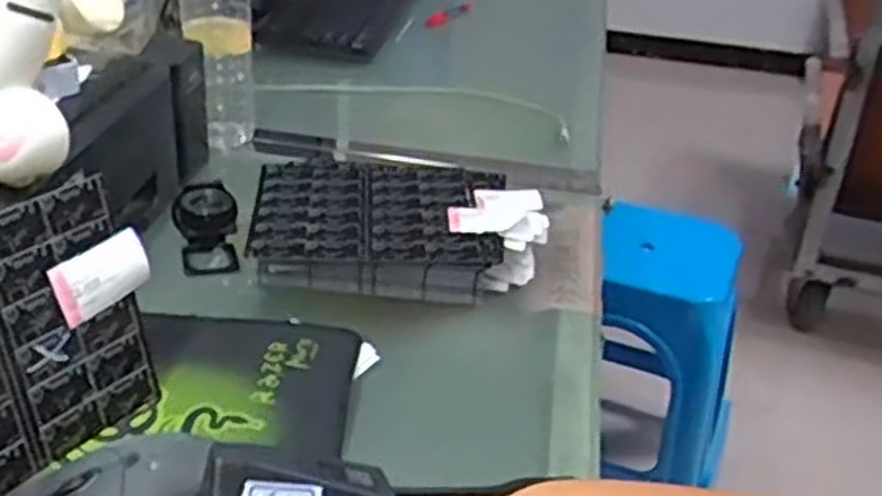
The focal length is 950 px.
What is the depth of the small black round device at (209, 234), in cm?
73.4
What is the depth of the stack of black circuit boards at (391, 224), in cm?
75.2
